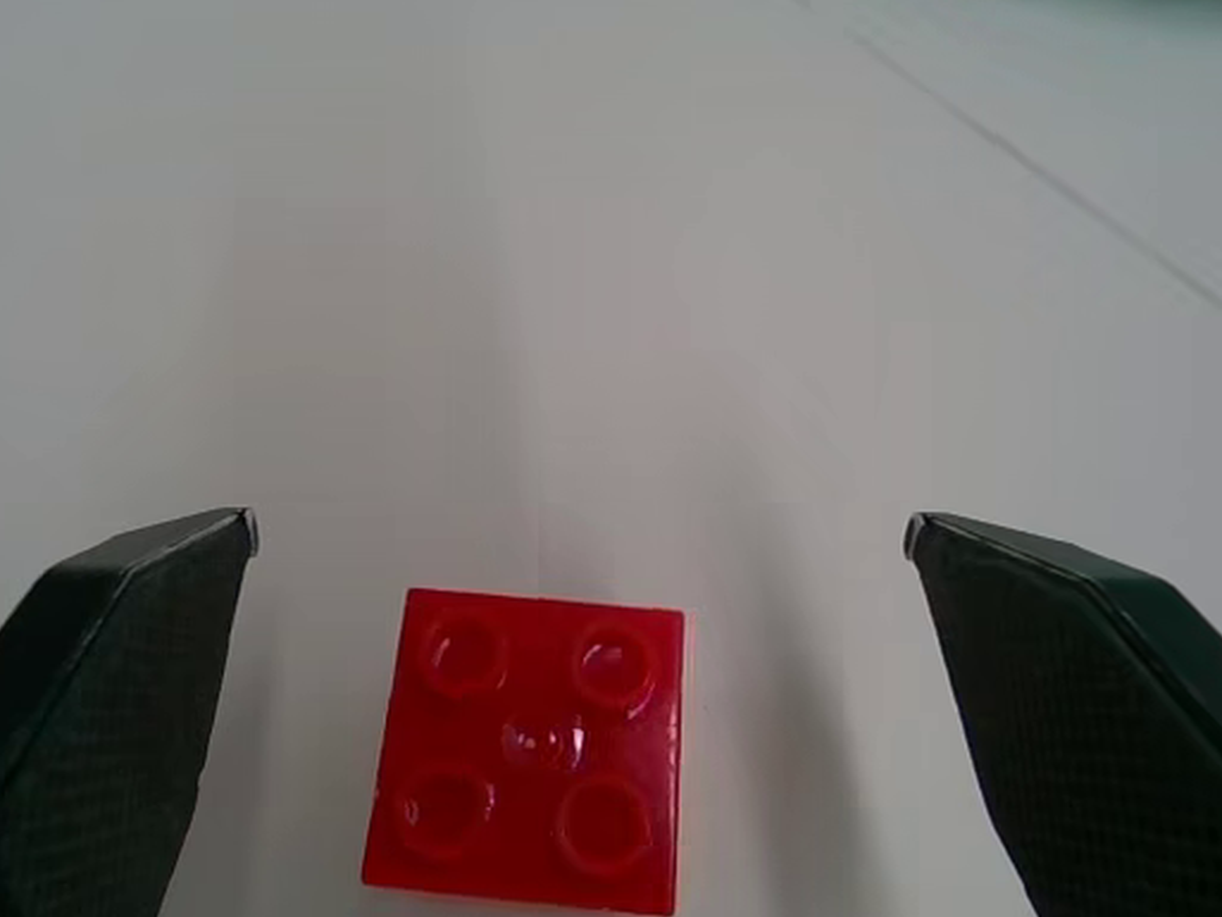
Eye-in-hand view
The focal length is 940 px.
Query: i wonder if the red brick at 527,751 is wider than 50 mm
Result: no
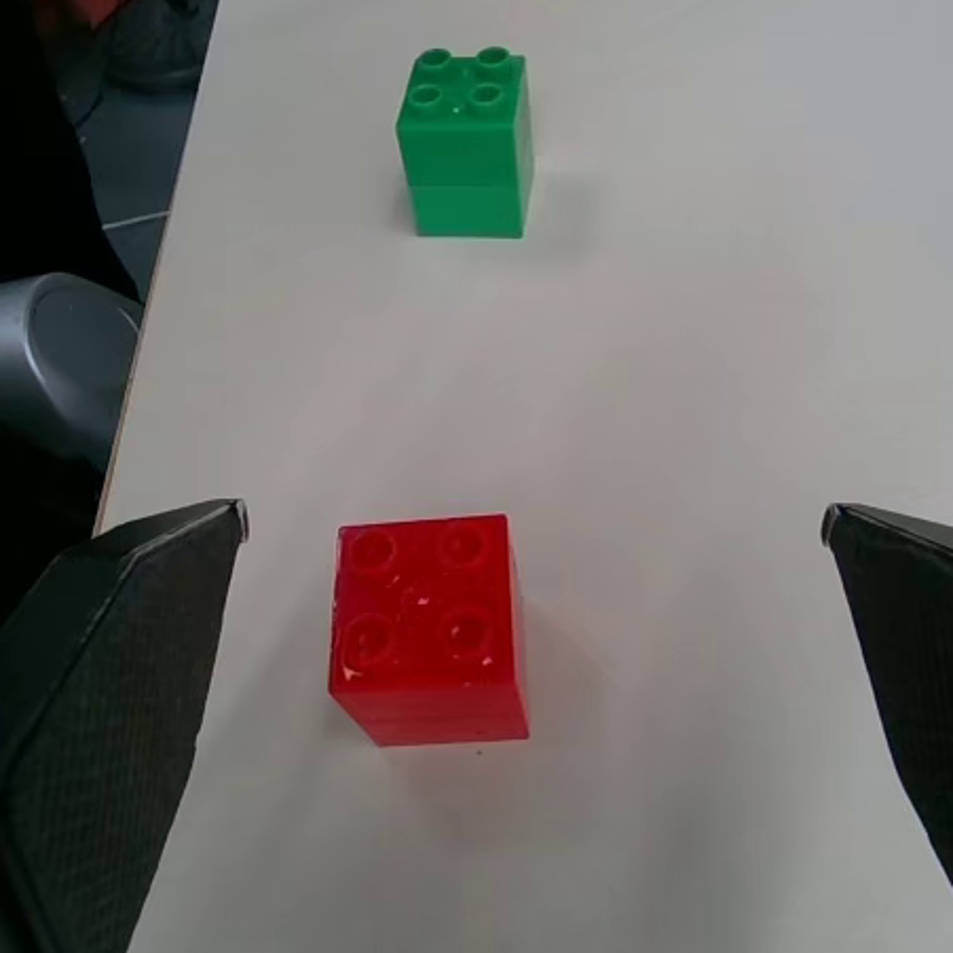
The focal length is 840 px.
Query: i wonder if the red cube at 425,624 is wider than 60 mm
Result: no
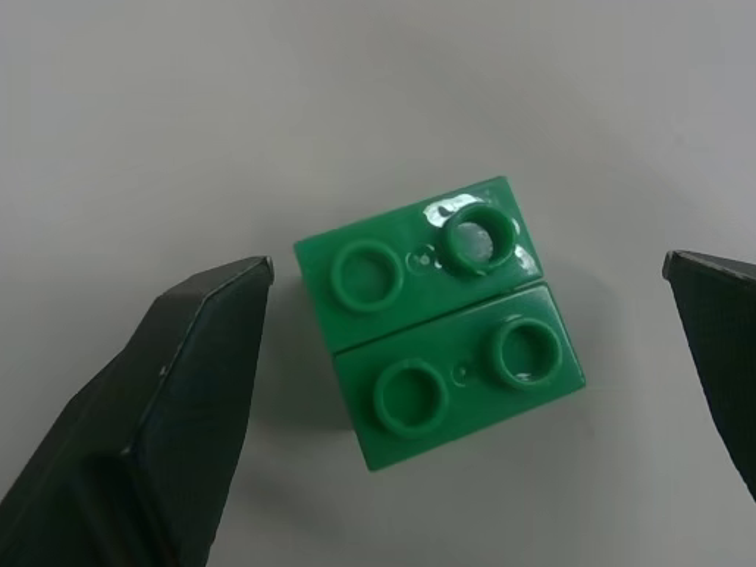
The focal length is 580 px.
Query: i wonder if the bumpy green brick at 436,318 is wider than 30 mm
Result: no
